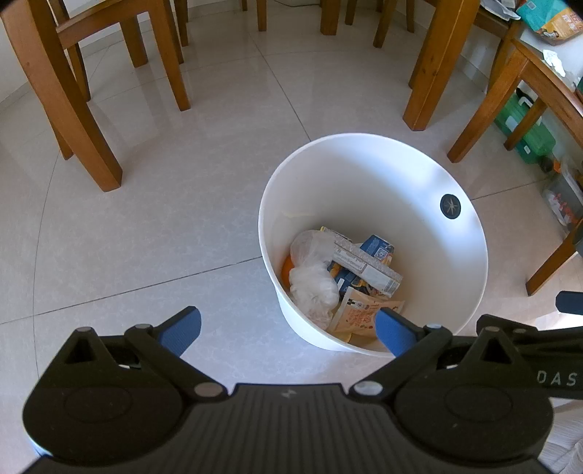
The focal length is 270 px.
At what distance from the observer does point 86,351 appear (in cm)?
7.2

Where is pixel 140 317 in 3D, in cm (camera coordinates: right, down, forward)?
(-28.9, 11.8, 42.7)

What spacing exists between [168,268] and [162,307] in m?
0.074

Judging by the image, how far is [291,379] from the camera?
1.432 feet

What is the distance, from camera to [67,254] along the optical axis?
1.412ft

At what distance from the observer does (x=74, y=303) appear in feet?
1.318

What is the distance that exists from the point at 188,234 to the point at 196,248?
0.034m

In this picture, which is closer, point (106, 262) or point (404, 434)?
point (404, 434)

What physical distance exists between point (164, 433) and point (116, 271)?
519 millimetres

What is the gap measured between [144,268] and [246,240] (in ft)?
0.690

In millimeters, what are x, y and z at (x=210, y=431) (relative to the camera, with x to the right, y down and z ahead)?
(-18, 36, 45)

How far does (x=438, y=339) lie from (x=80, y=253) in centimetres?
62.4

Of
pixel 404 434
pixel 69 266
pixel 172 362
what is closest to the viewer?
pixel 404 434

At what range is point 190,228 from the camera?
503 mm

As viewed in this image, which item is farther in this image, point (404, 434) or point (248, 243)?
point (248, 243)

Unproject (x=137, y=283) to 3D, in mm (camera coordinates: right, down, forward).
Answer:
(-304, 57, 446)

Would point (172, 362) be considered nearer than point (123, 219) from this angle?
Yes

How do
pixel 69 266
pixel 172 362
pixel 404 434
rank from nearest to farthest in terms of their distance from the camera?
pixel 404 434, pixel 172 362, pixel 69 266

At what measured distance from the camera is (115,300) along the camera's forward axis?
1.397 ft

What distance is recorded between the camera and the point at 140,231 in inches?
18.97

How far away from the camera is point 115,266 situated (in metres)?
0.448

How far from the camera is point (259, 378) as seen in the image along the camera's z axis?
432 mm

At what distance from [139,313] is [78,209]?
0.996 ft
